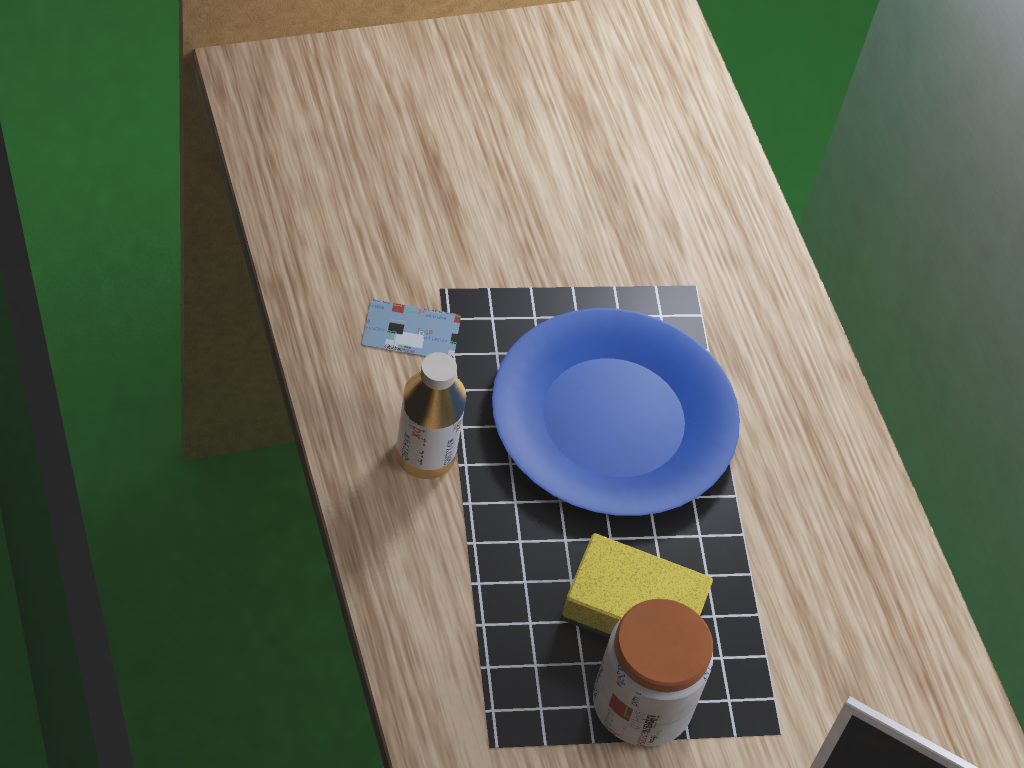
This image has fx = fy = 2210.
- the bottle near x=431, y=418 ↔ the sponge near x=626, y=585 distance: 0.22 m.
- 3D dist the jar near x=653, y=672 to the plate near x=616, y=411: 0.34 m.
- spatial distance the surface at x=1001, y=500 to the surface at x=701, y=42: 0.60 m.
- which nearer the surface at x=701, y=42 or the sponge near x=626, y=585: The sponge near x=626, y=585.
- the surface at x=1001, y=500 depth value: 2.42 m.
